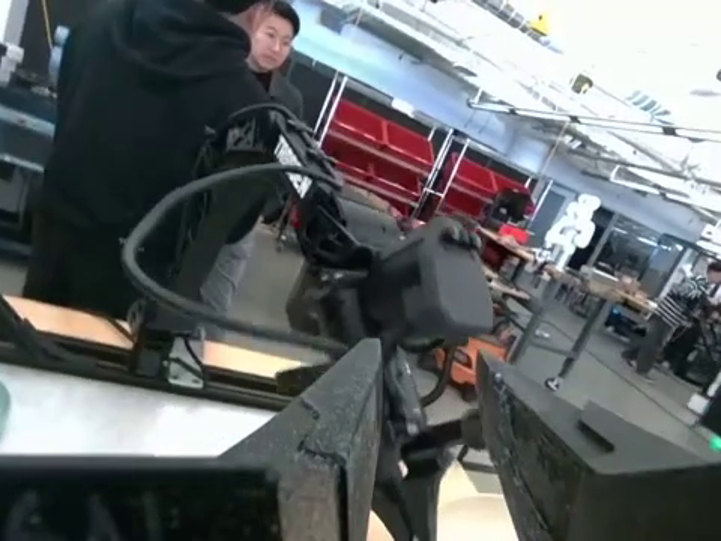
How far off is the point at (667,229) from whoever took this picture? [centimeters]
508.2 centimeters

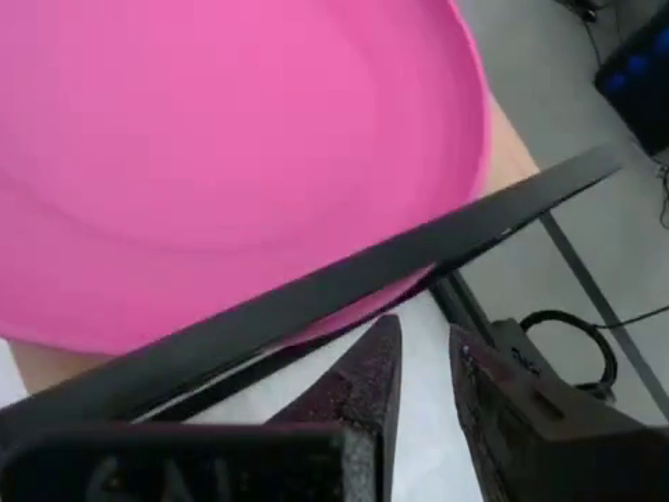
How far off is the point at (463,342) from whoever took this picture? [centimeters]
8.8 centimeters

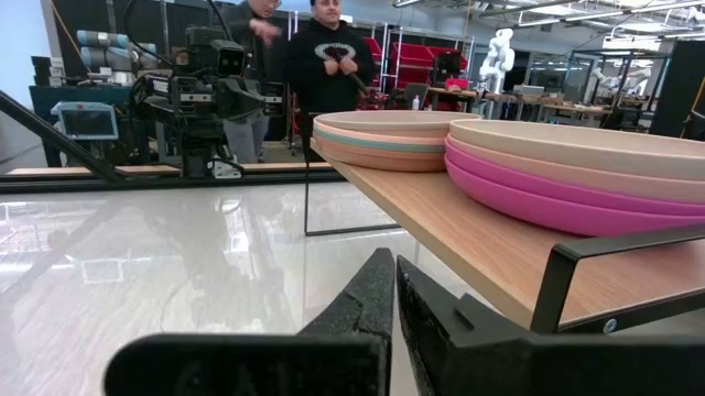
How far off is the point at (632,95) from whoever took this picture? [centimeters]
479.9 centimeters

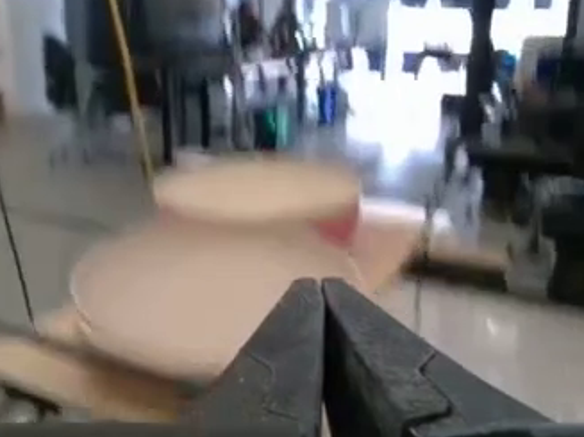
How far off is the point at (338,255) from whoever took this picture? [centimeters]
42.3 centimeters

